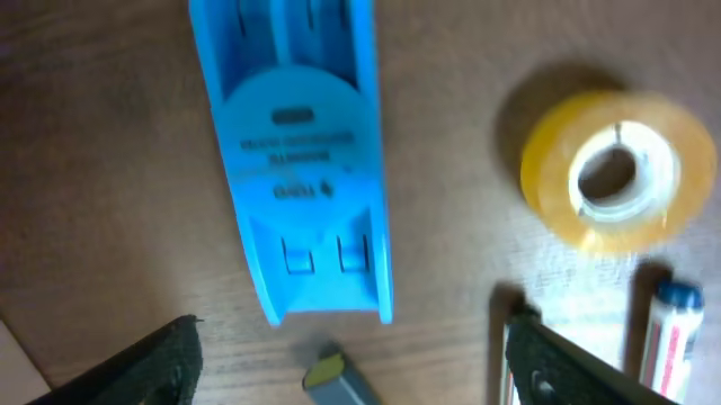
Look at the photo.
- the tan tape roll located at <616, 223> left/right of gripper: Right.
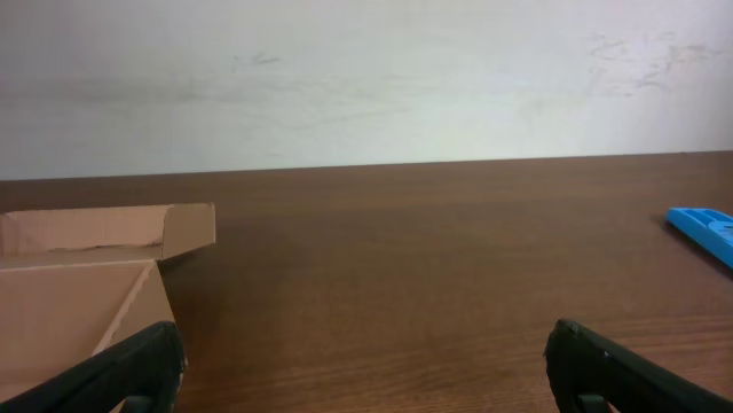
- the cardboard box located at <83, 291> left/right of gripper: Left.
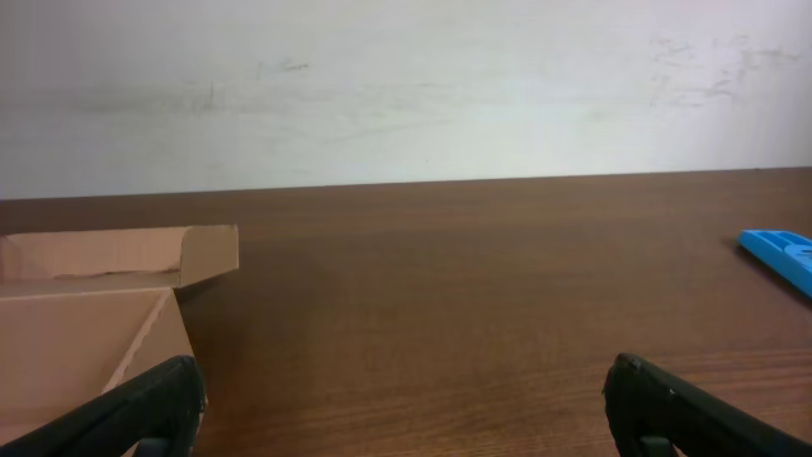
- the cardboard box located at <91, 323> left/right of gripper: Left.
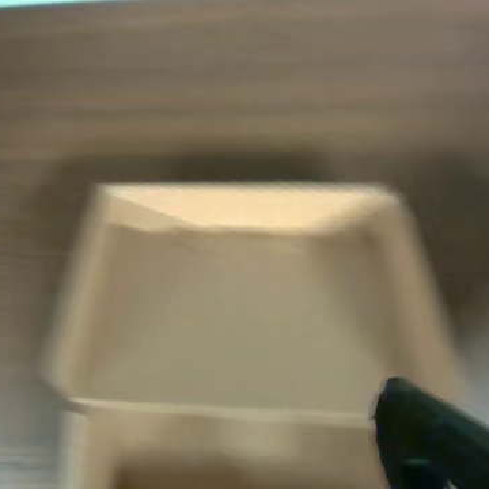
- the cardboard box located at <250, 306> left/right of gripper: Right.
